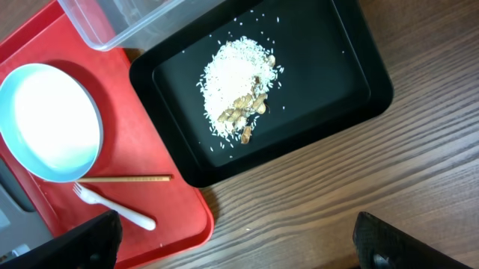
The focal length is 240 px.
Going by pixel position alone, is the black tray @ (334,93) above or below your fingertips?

In the 2D image, the black tray @ (334,93) is above the fingertips.

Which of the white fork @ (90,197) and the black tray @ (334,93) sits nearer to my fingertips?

The black tray sits closer.

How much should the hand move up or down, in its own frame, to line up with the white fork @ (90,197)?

Move the gripper 193 mm down.

